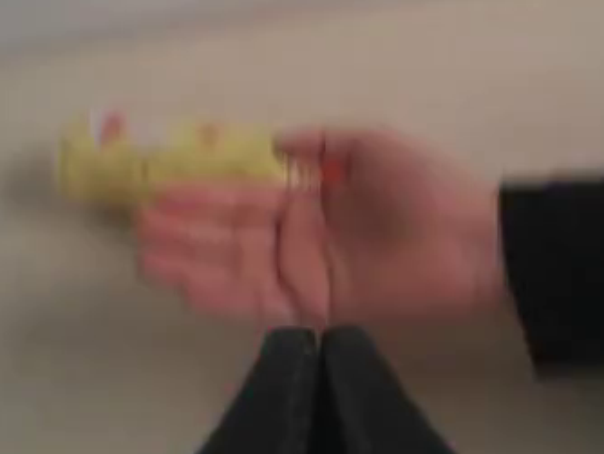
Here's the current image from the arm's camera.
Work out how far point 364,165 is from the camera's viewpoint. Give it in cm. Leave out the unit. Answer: 42.5
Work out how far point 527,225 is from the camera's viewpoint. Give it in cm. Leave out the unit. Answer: 37.8
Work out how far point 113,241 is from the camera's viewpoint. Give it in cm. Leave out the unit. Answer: 56.9
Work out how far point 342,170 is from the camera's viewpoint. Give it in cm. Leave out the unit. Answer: 44.4
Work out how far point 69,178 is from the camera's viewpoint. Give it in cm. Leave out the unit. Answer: 55.8
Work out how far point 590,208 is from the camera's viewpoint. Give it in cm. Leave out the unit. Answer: 36.9
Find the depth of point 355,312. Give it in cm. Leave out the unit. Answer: 40.8
